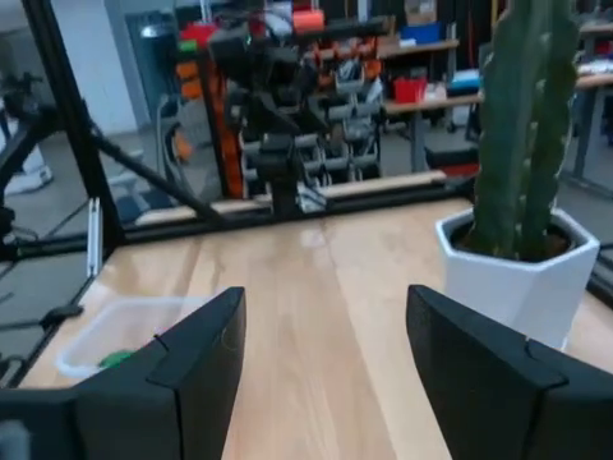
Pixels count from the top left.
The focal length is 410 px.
The gap between the jaw tips and the container located at (134, 318) is about 42.4 centimeters.
